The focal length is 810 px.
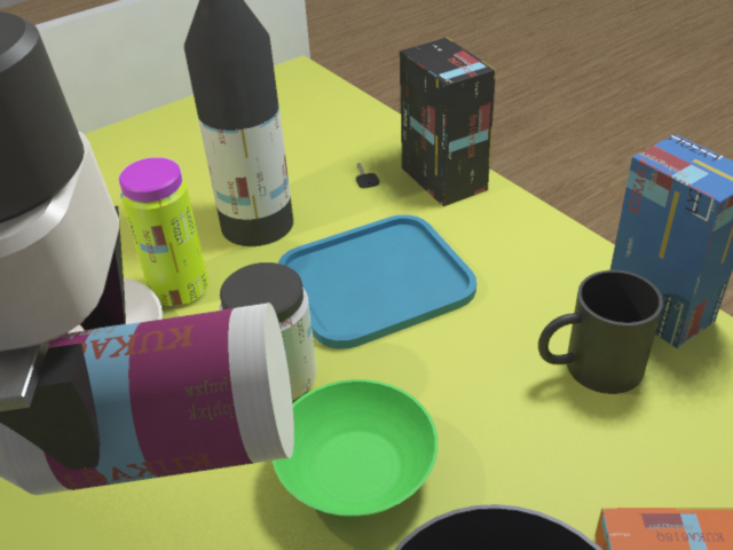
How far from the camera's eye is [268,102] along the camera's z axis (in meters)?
0.841

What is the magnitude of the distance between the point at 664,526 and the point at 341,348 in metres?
0.342

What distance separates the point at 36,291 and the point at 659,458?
58.0 cm

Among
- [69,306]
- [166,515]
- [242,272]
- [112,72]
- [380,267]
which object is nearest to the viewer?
[69,306]

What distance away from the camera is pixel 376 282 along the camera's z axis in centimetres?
87.8

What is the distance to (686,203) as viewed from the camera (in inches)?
27.64

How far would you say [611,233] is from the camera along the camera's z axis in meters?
2.378

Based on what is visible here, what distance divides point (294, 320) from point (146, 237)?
201 mm

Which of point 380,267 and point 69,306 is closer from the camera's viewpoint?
point 69,306

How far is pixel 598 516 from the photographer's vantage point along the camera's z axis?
0.653 metres

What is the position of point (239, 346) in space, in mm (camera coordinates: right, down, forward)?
(-51, 29, 326)

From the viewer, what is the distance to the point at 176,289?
846 mm

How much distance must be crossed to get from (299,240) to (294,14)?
19.20 inches

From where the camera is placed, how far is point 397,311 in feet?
2.763

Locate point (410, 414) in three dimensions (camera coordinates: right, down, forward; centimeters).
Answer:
(3.9, 12.2, 70.7)

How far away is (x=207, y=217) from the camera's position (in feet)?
3.242

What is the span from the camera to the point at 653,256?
2.495 ft

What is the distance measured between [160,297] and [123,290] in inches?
19.82

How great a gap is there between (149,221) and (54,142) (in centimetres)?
53.8

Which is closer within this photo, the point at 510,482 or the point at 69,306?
the point at 69,306

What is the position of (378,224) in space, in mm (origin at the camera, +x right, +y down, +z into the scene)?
(14, -59, 942)

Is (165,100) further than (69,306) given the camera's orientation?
Yes

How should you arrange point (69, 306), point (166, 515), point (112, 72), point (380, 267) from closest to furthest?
1. point (69, 306)
2. point (166, 515)
3. point (380, 267)
4. point (112, 72)
